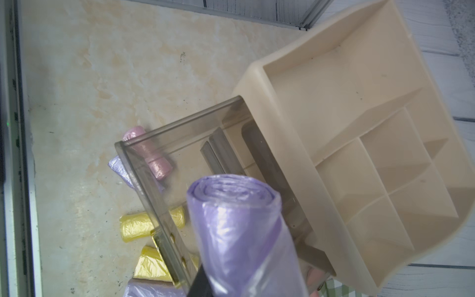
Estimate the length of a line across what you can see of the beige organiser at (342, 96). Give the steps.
Physical size ≈ 20.4 cm
Edge pixels: (306, 34), (410, 262)
Apparent size = sqrt((410 - 306)^2 + (262 - 34)^2) = 251 px
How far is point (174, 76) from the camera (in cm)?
36.9
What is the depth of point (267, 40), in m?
0.48
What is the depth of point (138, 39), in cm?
35.4
